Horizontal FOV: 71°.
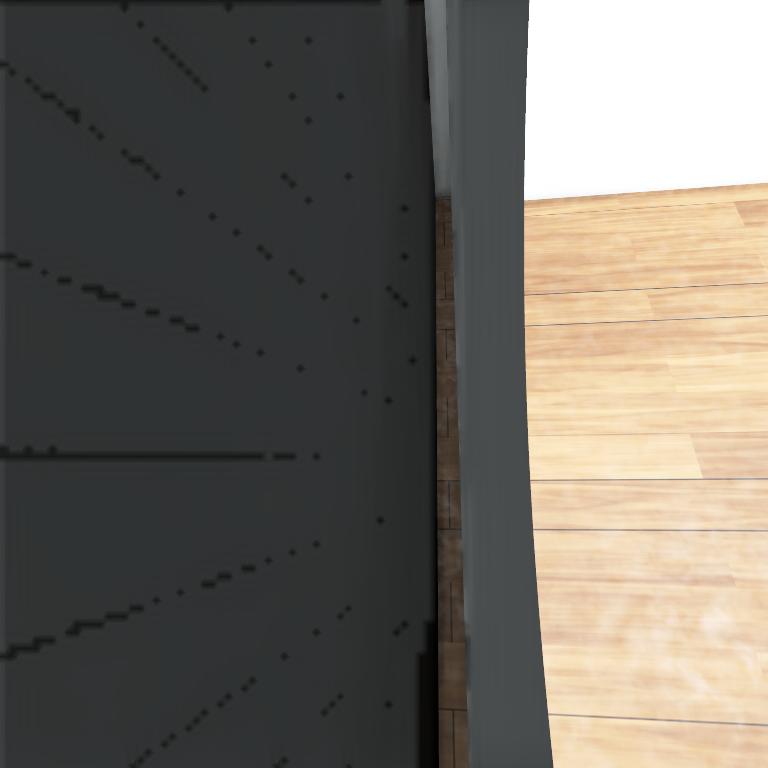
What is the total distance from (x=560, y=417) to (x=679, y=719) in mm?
717

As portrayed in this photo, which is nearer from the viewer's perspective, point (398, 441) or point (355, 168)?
point (355, 168)

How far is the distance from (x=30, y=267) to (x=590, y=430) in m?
1.515

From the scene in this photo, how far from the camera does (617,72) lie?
1628mm

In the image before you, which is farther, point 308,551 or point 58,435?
point 308,551

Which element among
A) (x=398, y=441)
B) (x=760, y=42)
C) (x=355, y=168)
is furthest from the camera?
(x=760, y=42)

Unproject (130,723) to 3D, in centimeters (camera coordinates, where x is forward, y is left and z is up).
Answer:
(9.3, 4.4, -5.9)

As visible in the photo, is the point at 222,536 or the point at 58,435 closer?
the point at 58,435

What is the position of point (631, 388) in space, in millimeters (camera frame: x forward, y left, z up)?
(1512, -694, -13)

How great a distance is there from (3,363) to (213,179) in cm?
7.9

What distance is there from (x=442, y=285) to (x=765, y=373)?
96.8 cm

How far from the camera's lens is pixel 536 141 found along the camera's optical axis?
71.76 inches

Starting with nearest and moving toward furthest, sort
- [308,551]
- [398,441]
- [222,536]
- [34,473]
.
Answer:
[34,473] → [222,536] → [308,551] → [398,441]

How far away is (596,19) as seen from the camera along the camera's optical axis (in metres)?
1.514

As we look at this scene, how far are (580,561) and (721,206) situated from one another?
4.556 ft

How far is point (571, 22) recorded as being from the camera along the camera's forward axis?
4.998 ft

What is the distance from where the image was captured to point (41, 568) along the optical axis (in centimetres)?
7.4

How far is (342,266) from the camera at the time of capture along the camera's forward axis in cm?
28.4

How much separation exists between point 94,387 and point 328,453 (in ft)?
0.522

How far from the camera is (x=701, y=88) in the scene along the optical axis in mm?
1654

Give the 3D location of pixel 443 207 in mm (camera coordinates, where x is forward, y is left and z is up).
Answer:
(2054, -227, 673)

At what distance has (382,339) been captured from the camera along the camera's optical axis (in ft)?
1.418

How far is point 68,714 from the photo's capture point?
0.258ft
